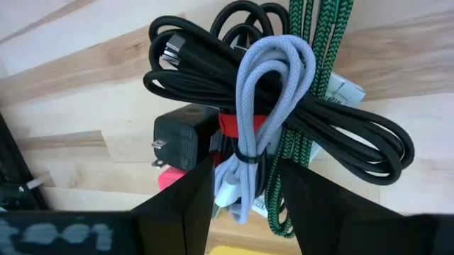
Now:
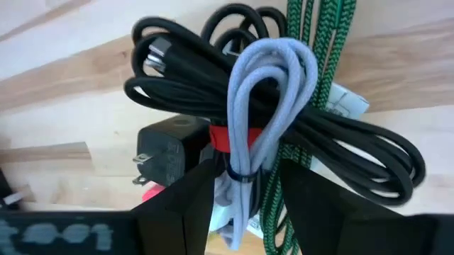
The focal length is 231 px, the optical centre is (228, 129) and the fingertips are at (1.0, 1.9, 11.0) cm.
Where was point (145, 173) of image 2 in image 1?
[161, 157]
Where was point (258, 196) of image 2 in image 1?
[263, 177]
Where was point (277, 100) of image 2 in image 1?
[279, 90]
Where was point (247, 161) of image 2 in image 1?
[253, 145]
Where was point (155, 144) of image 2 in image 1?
[170, 131]
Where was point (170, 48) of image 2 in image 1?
[184, 44]
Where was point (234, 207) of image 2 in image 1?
[241, 186]
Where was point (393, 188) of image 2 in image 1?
[384, 168]
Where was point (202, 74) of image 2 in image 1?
[212, 68]
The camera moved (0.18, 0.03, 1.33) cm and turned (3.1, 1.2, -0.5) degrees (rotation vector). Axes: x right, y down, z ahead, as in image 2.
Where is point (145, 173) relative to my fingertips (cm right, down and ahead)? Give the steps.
In image 1: (161, 157)
Lens distortion: small
With the camera's turn undone = (161, 157) rotated by (-3.1, -1.2, 0.5) degrees = (155, 169)
Parallax in x = 155 − 145 = 10 px
Pixels from centre = 155 − 228 = -73 px
Depth = (focal length × move right − pixels from centre × move ahead) ÷ parallax = (231 × 0.18 − (-73) × 1.33) ÷ 10 = (41.58 − (-97.09)) ÷ 10 = 138.67 ÷ 10 = 13.9 cm
Right of the camera = (x − centre x) × depth ÷ focal length = (145 − 228) × 13.9 ÷ 231 = -5.0 cm
Down from the camera = (y − centre y) × depth ÷ focal length = (173 − 129) × 13.9 ÷ 231 = 2.6 cm
From the fingertips = (right, down, depth) − fingertips = (-5.0, 2.6, 13.9) − (1.0, 1.9, 11.0) = (-6.0, 0.7, 2.9) cm
Between the fingers? no
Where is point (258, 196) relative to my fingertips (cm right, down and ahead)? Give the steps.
In image 1: (263, 177)
Lens distortion: small
With the camera's turn undone = (263, 177) rotated by (-3.1, -1.2, 0.5) degrees = (258, 190)
Parallax in y = 190 − 196 = -6 px, too small to triangulate
Estimated depth ≈ 12.6 cm
Right of the camera = (x − centre x) × depth ÷ focal length = (258 − 228) × 12.6 ÷ 231 = 1.6 cm
Down from the camera = (y − centre y) × depth ÷ focal length = (196 − 129) × 12.6 ÷ 231 = 3.7 cm
From the fingertips = (right, down, depth) − fingertips = (1.6, 3.7, 12.6) − (1.0, 1.9, 11.0) = (0.6, 1.8, 1.6) cm
Between the fingers? no
